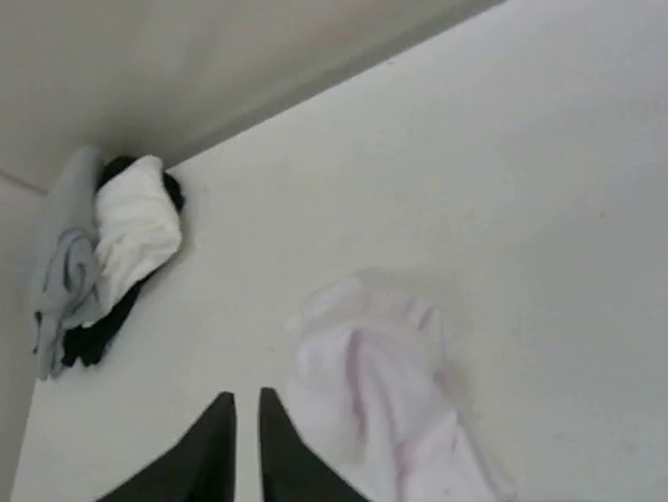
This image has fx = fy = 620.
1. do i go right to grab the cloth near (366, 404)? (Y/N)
Y.
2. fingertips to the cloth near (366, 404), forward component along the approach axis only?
Around 11.9 cm forward.
